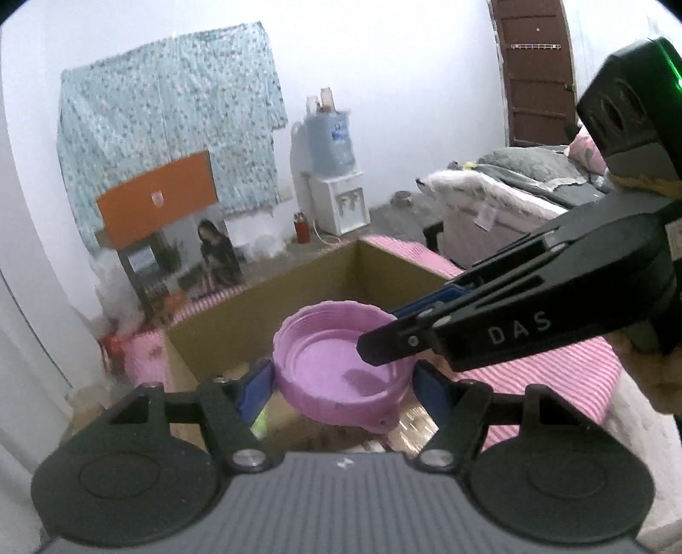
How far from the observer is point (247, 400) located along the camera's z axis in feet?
0.367

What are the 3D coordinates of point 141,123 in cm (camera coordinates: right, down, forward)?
(-112.8, -92.3, 132.0)

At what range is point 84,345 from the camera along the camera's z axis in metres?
1.095

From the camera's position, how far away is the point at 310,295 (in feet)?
1.529

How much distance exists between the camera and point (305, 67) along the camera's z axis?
5.272 ft

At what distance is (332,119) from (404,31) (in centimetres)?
106.6

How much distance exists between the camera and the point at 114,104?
1.178m

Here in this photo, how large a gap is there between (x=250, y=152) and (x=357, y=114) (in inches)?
29.96

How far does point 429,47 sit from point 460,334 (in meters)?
2.643

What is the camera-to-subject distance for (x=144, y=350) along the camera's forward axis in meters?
0.488

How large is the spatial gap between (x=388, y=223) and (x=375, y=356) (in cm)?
192.9

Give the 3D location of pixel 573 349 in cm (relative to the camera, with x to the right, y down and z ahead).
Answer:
(30.7, 7.9, 34.4)

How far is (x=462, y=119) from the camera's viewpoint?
2284 mm

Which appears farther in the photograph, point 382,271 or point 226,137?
point 226,137

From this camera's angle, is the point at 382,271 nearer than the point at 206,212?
Yes

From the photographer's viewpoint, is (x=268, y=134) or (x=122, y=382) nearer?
(x=122, y=382)

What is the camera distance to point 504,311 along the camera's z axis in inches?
3.54

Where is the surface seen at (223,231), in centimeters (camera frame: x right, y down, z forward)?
(-48.5, -23.5, 119.6)

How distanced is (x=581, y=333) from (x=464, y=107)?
111.24 inches

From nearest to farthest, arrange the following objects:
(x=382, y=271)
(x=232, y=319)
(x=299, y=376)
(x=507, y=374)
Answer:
(x=299, y=376) < (x=507, y=374) < (x=232, y=319) < (x=382, y=271)

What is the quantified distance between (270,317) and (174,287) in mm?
909

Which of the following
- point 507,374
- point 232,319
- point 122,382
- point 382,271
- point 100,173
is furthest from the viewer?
point 100,173

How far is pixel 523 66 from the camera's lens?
198.9cm
